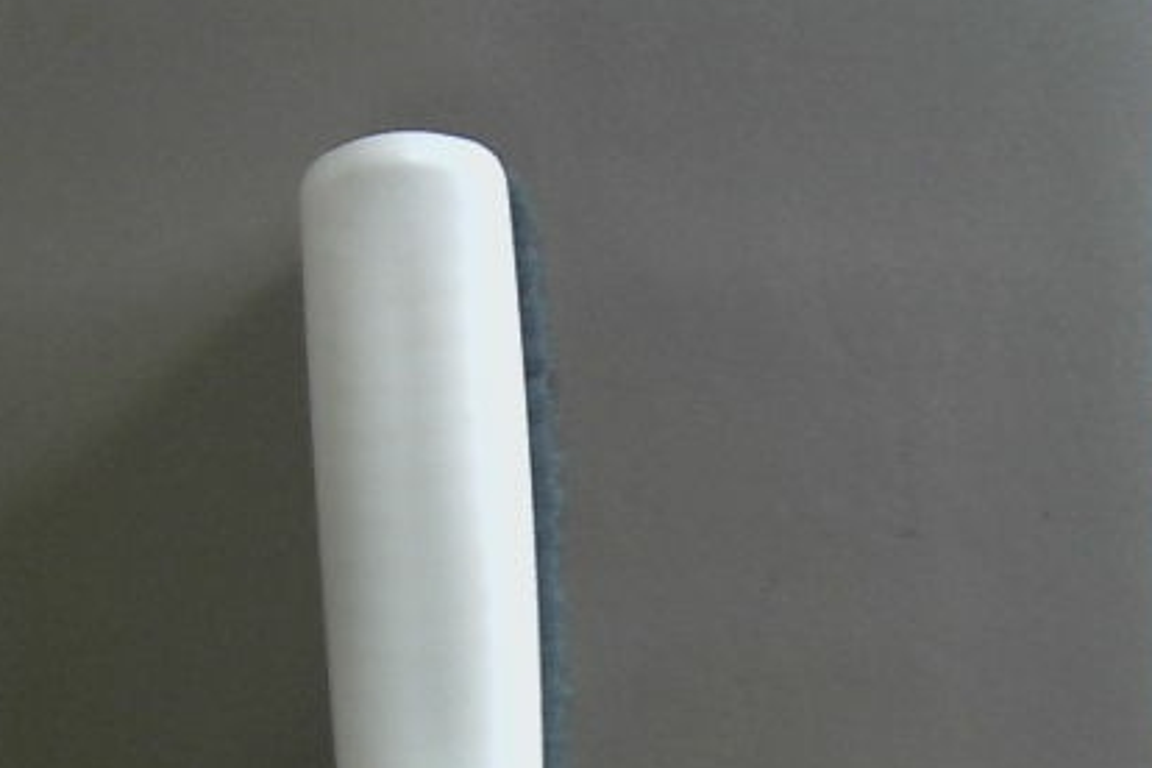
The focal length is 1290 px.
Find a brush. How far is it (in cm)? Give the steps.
Location: (410, 257)
Opposite edges: (332, 685), (540, 671)
Size in the image = √((540 − 332)² + (685 − 671)²) = 208 px
Real size ≈ 3.9 cm
Depth = focal length × real size ÷ size in the image = 1290 × 3.9 ÷ 208 = 24.2 cm
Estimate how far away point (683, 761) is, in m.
0.293
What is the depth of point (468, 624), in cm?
23.5
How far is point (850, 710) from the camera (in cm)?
28.9
